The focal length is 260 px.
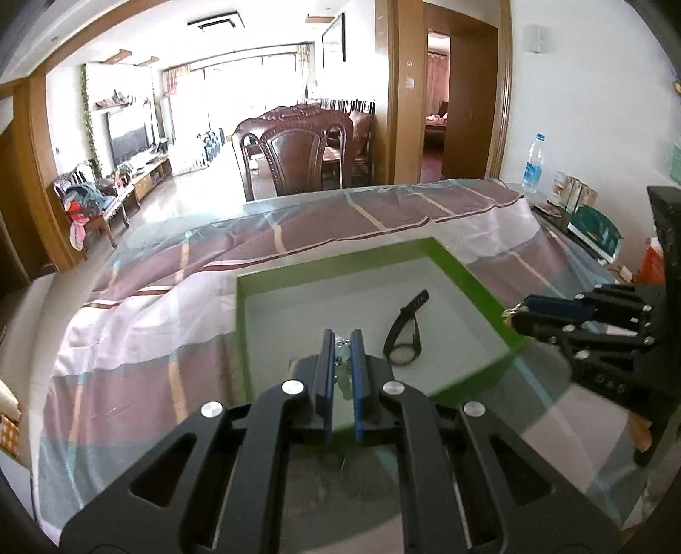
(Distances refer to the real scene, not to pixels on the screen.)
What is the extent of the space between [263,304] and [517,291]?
0.397m

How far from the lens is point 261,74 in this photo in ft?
13.263

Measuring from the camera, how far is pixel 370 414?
2.84 inches

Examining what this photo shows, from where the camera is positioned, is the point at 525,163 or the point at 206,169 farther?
the point at 206,169

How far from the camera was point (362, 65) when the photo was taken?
2251 millimetres

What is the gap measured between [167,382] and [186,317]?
11.0cm

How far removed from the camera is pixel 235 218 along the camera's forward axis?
56.7 cm

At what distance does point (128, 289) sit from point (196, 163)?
4.433 meters

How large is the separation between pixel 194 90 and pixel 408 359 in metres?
5.997

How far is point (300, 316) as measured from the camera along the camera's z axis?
337mm

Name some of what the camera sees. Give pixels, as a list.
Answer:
- glass tabletop [553, 384]

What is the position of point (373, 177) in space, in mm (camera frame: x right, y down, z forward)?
(321, -946, 2548)

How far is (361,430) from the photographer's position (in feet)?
0.219

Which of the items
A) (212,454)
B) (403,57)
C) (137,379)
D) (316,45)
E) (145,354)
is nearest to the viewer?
(212,454)

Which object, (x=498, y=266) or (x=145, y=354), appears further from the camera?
(x=498, y=266)

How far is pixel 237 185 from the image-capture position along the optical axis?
295.7 cm

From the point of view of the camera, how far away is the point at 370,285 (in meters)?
0.370

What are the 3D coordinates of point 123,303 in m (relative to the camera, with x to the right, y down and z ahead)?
(-0.388, 0.058, 0.343)
